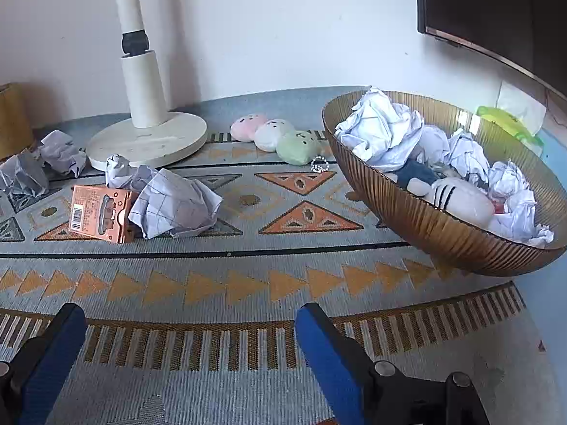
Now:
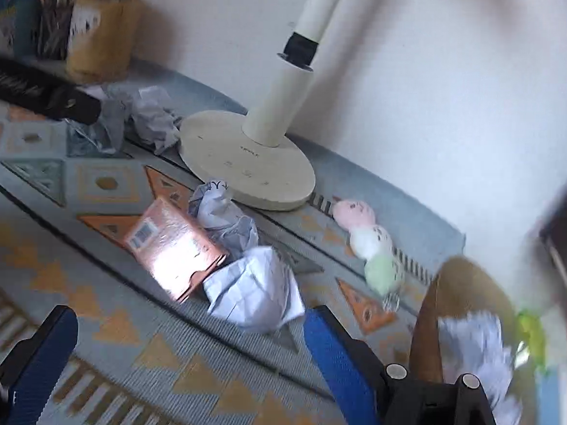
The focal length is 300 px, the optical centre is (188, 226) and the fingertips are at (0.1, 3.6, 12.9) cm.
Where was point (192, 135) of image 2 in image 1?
[96, 150]
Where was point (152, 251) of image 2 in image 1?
[88, 222]
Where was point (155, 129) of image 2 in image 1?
[66, 160]
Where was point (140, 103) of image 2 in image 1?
[45, 148]
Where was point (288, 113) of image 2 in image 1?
[159, 91]
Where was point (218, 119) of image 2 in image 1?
[113, 130]
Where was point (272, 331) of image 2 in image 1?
[209, 229]
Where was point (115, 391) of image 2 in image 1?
[100, 326]
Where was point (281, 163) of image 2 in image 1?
[170, 127]
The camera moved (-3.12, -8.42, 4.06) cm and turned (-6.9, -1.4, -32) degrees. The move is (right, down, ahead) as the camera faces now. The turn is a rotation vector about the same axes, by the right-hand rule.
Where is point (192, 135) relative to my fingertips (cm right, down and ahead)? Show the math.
Same point in image 1: (96, 150)
Lens distortion: too large to triangulate
Depth by eye ≈ 29.2 cm
Right of the camera ≈ 0.3 cm
Down from the camera ≈ -9.1 cm
From the fingertips = (right, down, depth) - fingertips = (0.3, -9.1, 29.2) - (0.1, 3.6, 12.9) = (0.2, -12.7, 16.3) cm
If I closed now, would that point be between the fingertips? no
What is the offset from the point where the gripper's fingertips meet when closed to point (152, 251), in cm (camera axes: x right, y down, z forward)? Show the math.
Same point in image 1: (88, 222)
Lens distortion: small
Without the rotation = (88, 222) rotated by (6.9, 1.4, 32) degrees = (121, 136)
Shift in y = 136 - 251 = -115 px
Pixels from centre = 136 - 226 = -90 px
Depth = (focal length * move down - pixels from centre * move ahead) / shift = (300 * (-8.42) - (-90) * 4.06) / (-115) = (-2526 - (-365.4)) / (-115) = -2160.6 / (-115) = 18.8 cm
Right of the camera = (x - centre x) * depth / focal length = (152 - 188) * 18.8 / 300 = -2.3 cm
Down from the camera = (y - centre y) * depth / focal length = (251 - 226) * 18.8 / 300 = 1.6 cm
From the fingertips = (right, down, depth) - fingertips = (-2.3, 1.6, 18.8) - (0.1, 3.6, 12.9) = (-2.4, -2.0, 5.9) cm
If I closed now, would that point be between the fingertips? no
